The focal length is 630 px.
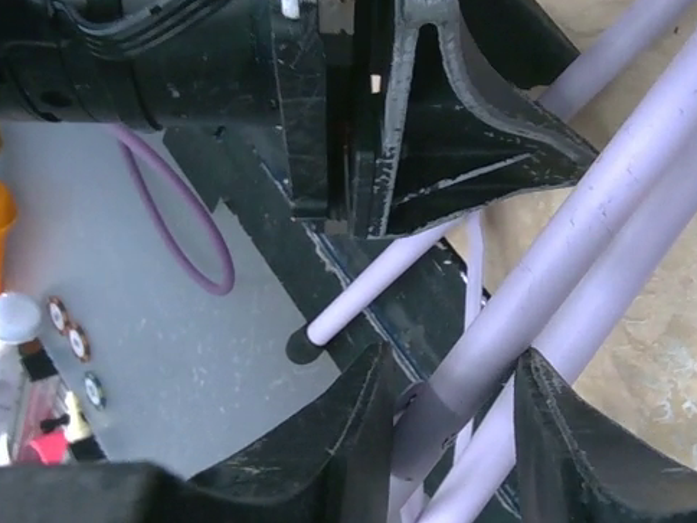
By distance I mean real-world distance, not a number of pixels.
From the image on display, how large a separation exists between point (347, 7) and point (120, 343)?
1.680 ft

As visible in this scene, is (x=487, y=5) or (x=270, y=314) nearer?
(x=487, y=5)

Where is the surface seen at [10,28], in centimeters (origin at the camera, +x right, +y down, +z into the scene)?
(-6.8, -4.8, 14.3)

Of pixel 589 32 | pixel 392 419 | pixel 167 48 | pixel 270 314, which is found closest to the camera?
pixel 392 419

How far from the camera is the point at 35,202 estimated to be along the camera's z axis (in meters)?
0.637

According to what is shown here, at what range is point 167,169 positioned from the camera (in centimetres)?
44.6

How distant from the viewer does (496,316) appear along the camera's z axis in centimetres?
12.4

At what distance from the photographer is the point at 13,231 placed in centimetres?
69.3

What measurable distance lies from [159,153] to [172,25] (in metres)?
0.321

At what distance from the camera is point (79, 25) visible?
0.468ft

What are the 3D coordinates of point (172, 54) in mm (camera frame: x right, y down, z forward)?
(-37, -45, 147)

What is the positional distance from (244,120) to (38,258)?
1.884 feet

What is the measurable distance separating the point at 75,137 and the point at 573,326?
19.48 inches

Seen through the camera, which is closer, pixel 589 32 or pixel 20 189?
pixel 589 32

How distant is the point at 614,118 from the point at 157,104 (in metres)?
0.152

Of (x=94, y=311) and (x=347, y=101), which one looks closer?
(x=347, y=101)

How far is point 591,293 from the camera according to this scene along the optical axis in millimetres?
133

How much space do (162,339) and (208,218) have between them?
0.140 meters

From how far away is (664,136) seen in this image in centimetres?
11.1

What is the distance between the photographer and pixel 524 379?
11.2cm

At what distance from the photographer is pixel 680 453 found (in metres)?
0.225

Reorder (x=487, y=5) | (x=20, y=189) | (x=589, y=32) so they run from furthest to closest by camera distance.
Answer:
(x=20, y=189)
(x=589, y=32)
(x=487, y=5)

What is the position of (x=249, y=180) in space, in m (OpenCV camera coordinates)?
(-0.055, -0.046, 0.380)
